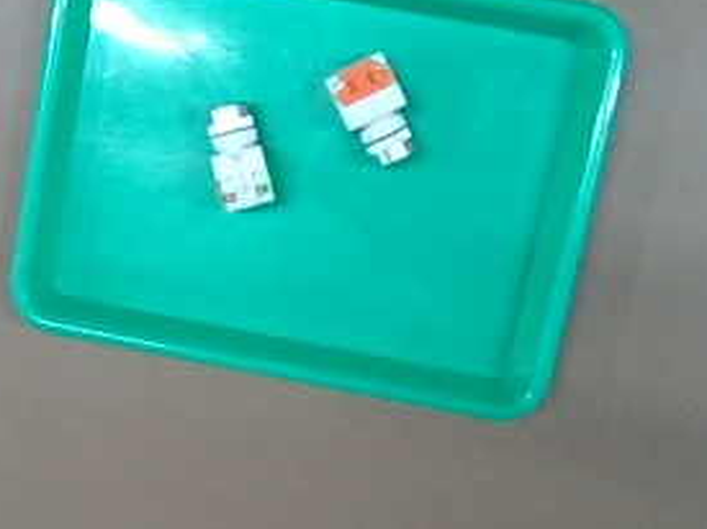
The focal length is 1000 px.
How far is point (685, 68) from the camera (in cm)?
59.4
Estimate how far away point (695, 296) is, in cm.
61.4
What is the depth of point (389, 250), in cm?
62.6
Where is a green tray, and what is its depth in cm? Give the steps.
Pixel: (415, 281)
Opposite edges: (37, 122), (587, 218)
Apparent span = sqrt((587 - 37)^2 + (218 - 122)^2) = 558 px
Real span ≈ 33.6 cm
Depth = focal length * real span / apparent span = 1000 * 33.6 / 558 = 60.2 cm
